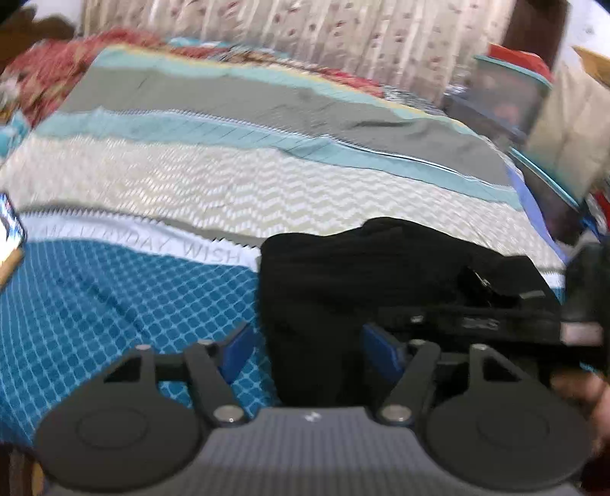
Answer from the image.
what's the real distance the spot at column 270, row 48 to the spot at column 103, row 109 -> Around 89.7 cm, point to point.
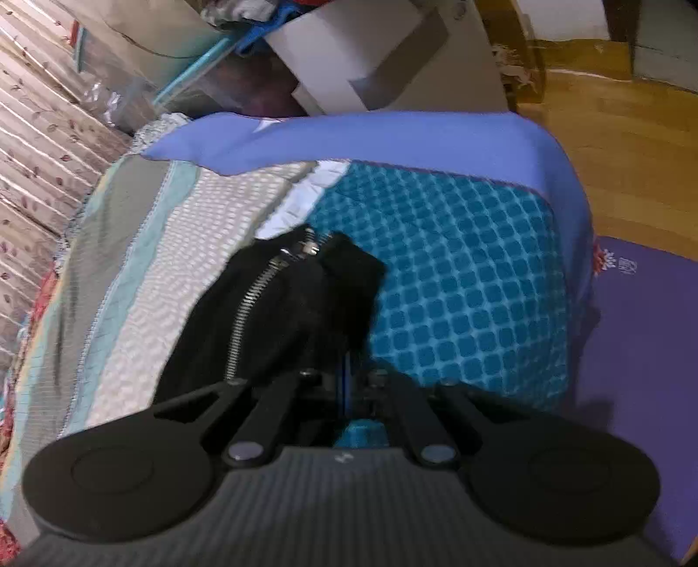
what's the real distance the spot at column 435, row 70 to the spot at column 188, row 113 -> Around 45.7 cm, point to point.
